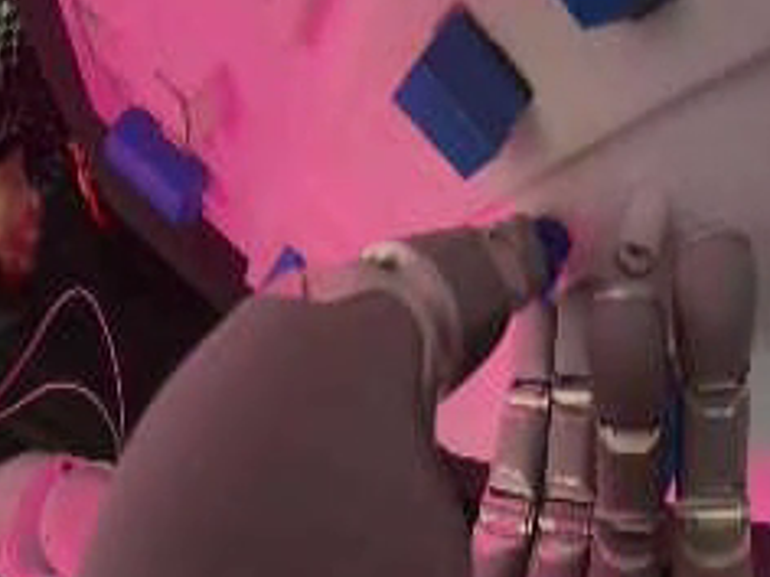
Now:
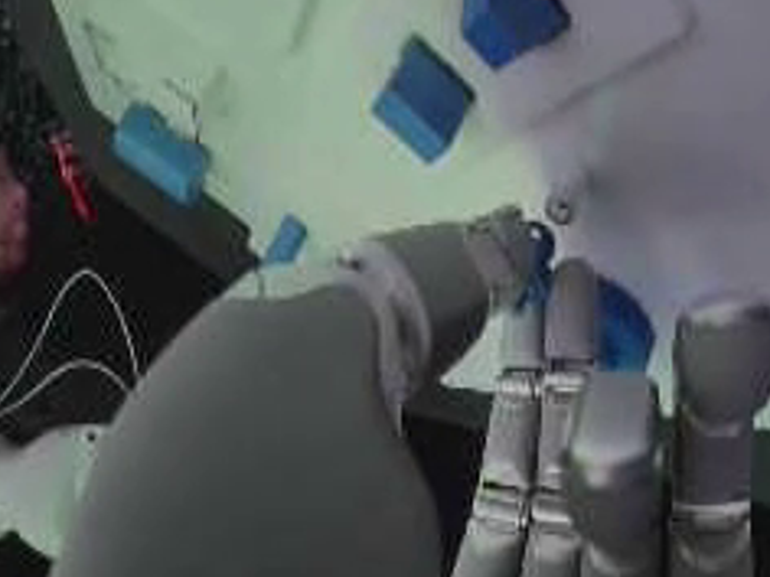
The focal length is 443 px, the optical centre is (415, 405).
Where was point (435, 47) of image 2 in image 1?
[484, 20]
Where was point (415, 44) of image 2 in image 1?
[460, 14]
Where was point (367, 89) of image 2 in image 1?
[391, 80]
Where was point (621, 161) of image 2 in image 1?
[712, 196]
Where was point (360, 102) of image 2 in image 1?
[381, 98]
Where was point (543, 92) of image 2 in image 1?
[625, 93]
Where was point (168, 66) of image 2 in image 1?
[160, 55]
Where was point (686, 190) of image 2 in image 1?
out of view
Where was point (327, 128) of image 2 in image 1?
[337, 139]
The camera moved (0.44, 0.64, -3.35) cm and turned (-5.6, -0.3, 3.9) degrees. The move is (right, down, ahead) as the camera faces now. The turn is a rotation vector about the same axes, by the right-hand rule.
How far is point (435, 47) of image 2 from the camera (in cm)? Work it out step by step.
In image 1: (484, 20)
Lens distortion: too large to triangulate
Depth by eye ≈ 10.3 cm
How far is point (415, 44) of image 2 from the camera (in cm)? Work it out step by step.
In image 1: (460, 14)
Lens distortion: too large to triangulate
Depth by eye ≈ 10.3 cm
